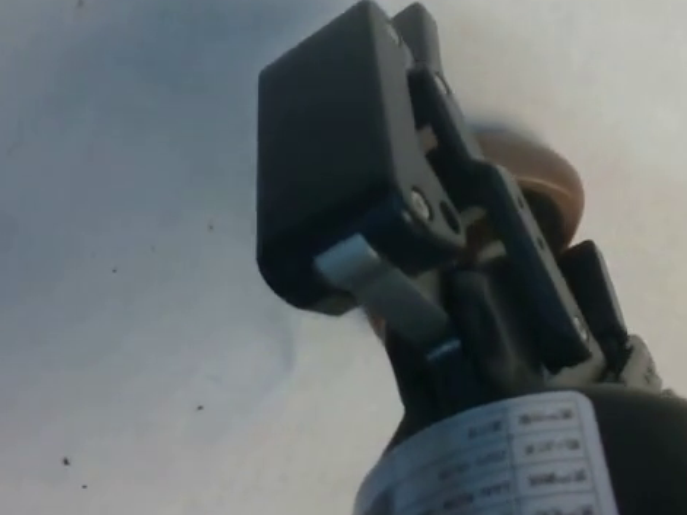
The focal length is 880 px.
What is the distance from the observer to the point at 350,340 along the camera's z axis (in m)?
0.33

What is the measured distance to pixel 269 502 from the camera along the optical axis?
0.39 meters

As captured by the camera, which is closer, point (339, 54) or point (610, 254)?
point (339, 54)

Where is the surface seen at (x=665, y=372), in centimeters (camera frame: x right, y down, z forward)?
(13.1, 4.7, 35.8)

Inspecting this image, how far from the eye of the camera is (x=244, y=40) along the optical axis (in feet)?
0.82

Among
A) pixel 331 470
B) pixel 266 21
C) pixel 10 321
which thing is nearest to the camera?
pixel 266 21

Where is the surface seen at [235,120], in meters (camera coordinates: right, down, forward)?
(-0.032, -0.041, 0.266)

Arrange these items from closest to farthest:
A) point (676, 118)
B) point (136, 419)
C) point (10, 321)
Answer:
point (676, 118) < point (10, 321) < point (136, 419)

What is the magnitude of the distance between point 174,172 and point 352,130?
0.13m

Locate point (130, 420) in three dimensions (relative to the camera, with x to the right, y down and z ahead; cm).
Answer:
(-8.3, 6.4, 34.9)

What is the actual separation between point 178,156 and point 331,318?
0.09 metres

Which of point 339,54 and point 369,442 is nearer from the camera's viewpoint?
point 339,54

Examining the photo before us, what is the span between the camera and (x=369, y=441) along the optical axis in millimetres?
370

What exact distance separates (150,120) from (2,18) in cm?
4.7

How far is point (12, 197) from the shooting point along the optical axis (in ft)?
0.91

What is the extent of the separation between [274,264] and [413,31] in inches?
3.65

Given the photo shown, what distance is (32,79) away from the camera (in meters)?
0.25

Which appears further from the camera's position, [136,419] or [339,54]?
[136,419]

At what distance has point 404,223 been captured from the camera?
0.14 meters

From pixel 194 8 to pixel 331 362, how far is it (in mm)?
147

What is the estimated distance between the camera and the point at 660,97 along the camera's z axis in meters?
0.27

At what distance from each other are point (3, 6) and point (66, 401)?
0.16 meters

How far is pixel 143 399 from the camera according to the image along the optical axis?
34.2 centimetres
